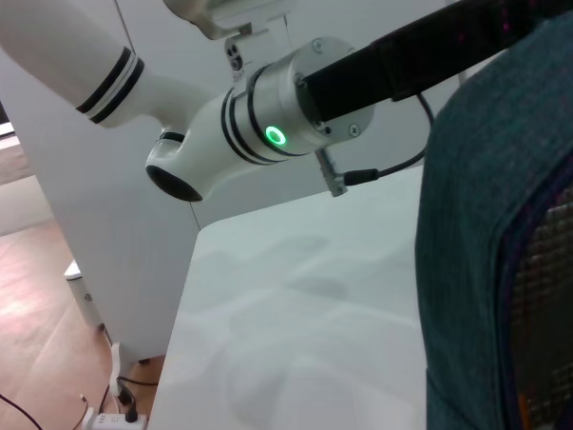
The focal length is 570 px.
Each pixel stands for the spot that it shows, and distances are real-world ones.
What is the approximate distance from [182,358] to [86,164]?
123.6 cm

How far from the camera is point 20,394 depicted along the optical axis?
78.18 inches

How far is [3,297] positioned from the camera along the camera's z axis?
9.200ft

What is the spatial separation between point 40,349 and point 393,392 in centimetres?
217.4

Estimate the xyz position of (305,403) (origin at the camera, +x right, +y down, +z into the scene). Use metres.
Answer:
(0.012, 0.119, 0.363)

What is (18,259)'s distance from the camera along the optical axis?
10.716 feet

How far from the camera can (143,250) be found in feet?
5.458

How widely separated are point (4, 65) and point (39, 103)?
0.120 meters

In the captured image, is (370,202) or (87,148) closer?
(370,202)

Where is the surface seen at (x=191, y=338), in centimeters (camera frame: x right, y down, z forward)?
(-7.7, 10.0, 47.0)

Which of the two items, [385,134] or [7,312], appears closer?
[385,134]

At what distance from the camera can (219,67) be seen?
1.206 m

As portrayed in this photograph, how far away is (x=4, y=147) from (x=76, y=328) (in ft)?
11.289

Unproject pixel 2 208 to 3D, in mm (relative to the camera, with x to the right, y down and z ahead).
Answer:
(-2042, -45, 4217)

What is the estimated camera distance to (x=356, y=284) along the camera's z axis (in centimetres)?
48.8

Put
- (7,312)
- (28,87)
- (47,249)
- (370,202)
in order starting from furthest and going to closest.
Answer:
(47,249) → (7,312) → (28,87) → (370,202)

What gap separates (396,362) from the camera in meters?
0.380

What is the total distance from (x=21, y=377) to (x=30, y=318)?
0.475 m

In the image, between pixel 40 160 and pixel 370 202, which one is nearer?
pixel 370 202

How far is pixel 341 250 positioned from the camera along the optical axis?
1.821ft

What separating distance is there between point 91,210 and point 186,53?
2.082 feet

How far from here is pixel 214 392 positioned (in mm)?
396

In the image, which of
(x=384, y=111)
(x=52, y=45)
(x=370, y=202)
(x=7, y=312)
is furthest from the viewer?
(x=7, y=312)
